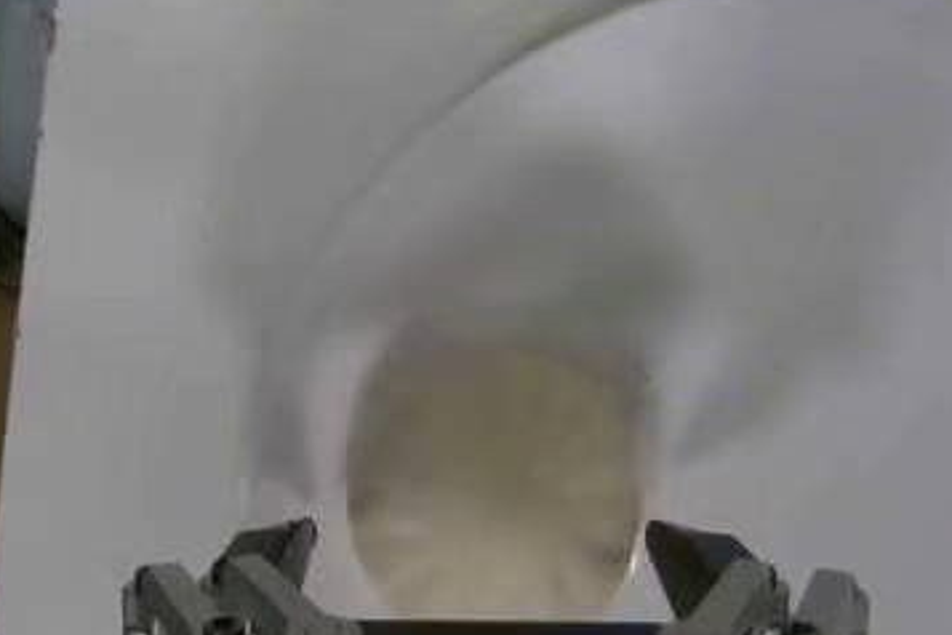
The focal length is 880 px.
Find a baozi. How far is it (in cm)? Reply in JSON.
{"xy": [500, 476], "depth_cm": 25.2}
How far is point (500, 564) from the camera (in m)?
0.26
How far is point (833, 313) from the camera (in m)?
0.26
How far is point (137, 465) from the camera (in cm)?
26.7
